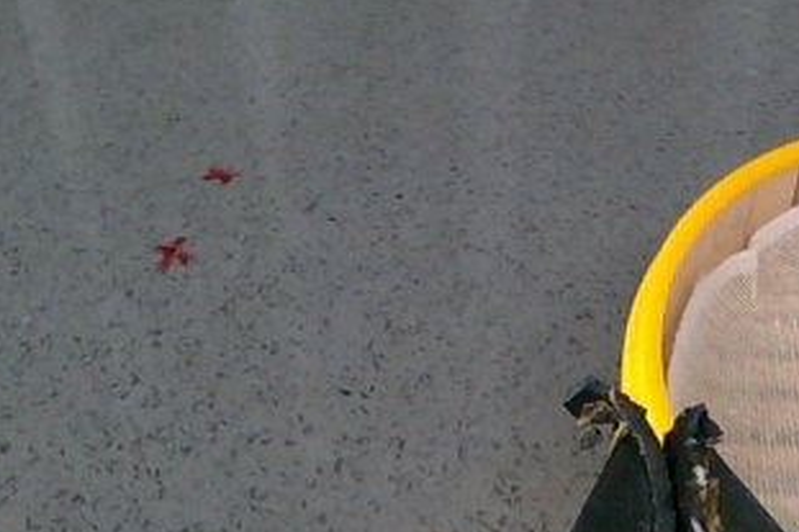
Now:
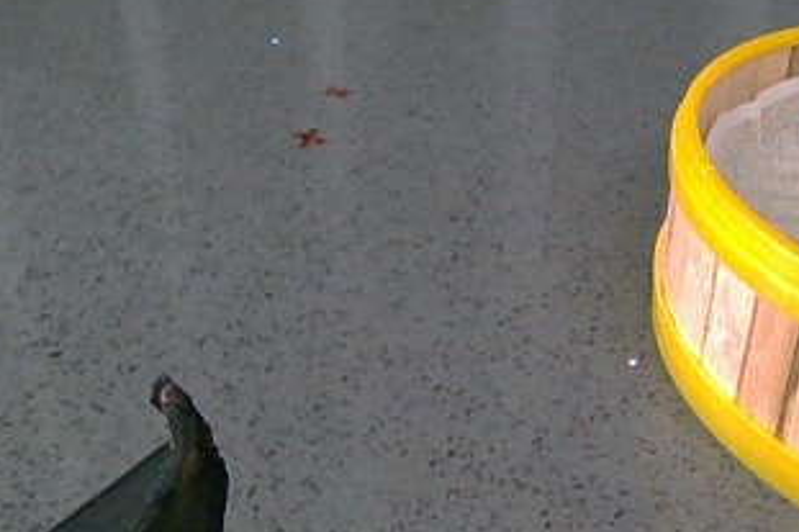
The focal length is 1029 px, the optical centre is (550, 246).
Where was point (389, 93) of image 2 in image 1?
[287, 176]
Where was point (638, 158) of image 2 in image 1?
[598, 280]
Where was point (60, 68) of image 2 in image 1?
out of view
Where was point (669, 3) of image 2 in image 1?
[649, 27]
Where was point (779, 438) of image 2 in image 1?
out of view
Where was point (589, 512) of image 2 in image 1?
out of view
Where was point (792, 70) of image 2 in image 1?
out of view
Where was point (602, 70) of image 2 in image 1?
[561, 133]
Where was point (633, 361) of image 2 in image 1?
out of view
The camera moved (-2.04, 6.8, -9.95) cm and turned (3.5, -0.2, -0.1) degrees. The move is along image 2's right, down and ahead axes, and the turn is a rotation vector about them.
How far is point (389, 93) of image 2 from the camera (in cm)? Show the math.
Same point in image 1: (287, 176)
Lens distortion: small
With the camera's turn undone = (287, 176) rotated by (-3.5, 0.2, 0.1) degrees = (291, 239)
Disparity in y = 239 - 93 = 146 px
Pixels from centre = 239 - 246 = -7 px
Depth = (focal length × move down - pixels from centre × move ahead) / disparity = (1029 × 6.8 - (-7) × (-9.95)) / 146 = (6997.2 - 69.65) / 146 = 6927.55 / 146 = 47.4 cm
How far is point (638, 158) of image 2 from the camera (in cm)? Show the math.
Same point in image 1: (598, 280)
Lens distortion: small
With the camera's turn undone = (598, 280) rotated by (-3.5, 0.2, 0.1) degrees = (602, 343)
Disparity in y = 343 - 158 = 185 px
Pixels from centre = 343 - 246 = 97 px
Depth = (focal length × move down - pixels from centre × move ahead) / disparity = (1029 × 6.8 - 97 × (-9.95)) / 185 = (6997.2 - (-965.15)) / 185 = 7962.35 / 185 = 43.0 cm
